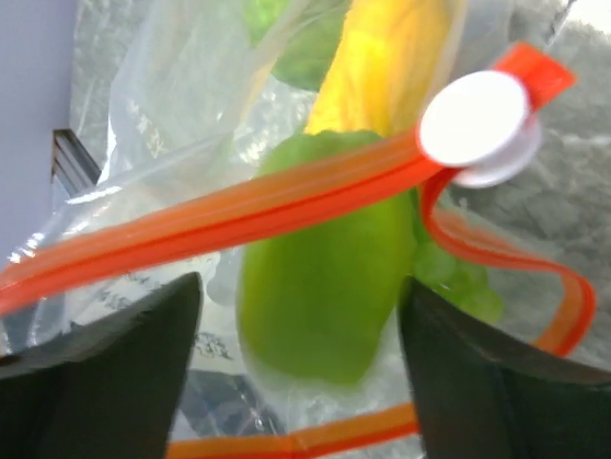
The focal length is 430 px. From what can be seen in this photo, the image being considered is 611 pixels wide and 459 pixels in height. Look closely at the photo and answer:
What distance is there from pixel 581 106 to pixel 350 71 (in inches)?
3.89

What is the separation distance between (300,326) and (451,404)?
5.4 cm

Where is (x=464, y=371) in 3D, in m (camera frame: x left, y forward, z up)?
(-0.031, 0.083, -0.028)

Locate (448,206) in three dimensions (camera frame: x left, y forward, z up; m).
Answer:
(-0.074, 0.222, 0.012)

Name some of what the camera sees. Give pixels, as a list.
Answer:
- open orange-red zipper strip [227,216]

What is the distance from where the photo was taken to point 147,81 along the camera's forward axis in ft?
1.381

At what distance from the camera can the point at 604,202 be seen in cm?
17.7

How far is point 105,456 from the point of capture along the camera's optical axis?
0.084 m

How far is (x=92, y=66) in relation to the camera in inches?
19.88

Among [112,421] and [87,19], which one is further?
[87,19]

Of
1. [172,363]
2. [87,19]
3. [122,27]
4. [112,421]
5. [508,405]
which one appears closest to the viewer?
[508,405]

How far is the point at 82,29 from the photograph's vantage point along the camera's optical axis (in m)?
0.506

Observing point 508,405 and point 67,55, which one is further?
point 67,55

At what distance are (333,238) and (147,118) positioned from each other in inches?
14.46

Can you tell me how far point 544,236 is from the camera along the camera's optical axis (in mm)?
196

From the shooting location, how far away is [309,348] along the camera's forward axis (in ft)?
0.445

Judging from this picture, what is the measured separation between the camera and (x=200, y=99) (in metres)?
0.363

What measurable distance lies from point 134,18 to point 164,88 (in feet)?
0.279
